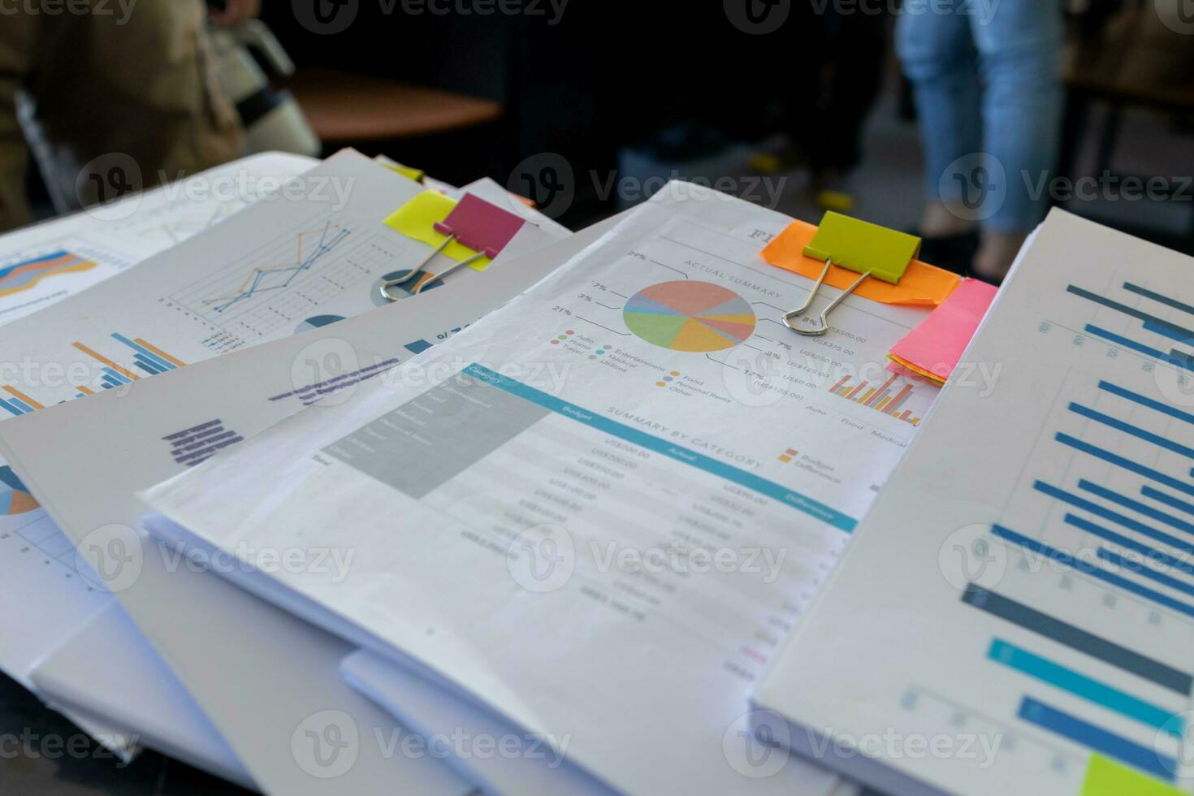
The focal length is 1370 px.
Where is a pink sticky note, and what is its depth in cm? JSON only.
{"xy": [947, 330], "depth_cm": 48.0}
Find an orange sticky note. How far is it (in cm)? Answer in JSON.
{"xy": [841, 279], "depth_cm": 51.0}
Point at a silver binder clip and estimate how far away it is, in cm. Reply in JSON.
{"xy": [423, 272], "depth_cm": 54.1}
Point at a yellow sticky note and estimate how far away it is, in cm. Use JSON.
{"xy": [426, 222], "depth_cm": 56.2}
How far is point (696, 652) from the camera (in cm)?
37.5
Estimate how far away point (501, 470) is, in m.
0.415
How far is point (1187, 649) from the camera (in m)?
0.376
